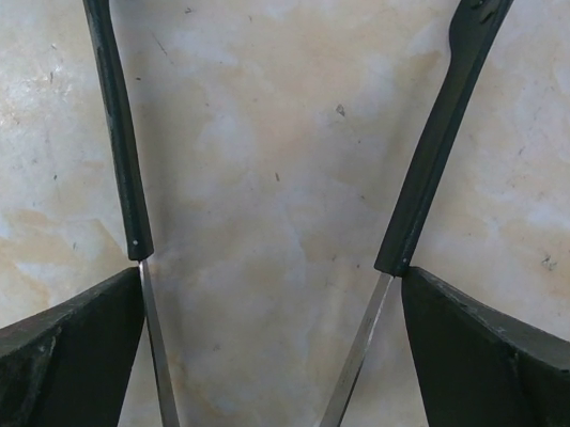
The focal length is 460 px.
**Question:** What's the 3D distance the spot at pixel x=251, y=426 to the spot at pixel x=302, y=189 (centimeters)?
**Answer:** Close to 8.3 cm.

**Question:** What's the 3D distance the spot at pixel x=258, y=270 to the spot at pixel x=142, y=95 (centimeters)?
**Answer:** Close to 7.1 cm.

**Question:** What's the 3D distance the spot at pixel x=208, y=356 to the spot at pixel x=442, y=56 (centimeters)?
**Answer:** Close to 14.0 cm.

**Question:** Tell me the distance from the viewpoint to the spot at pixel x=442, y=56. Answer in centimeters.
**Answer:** The spot at pixel x=442, y=56 sits about 17.6 cm away.

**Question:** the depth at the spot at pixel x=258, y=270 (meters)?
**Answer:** Its depth is about 0.159 m.

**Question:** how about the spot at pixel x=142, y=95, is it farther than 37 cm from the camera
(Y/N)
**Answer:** N.

